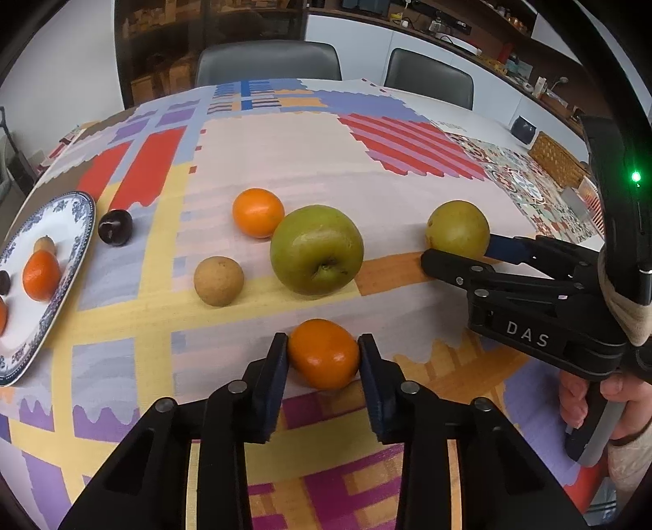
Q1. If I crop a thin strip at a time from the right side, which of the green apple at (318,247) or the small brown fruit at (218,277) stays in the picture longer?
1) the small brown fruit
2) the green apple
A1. 1)

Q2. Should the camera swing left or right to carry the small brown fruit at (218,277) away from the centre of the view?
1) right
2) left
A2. 1)

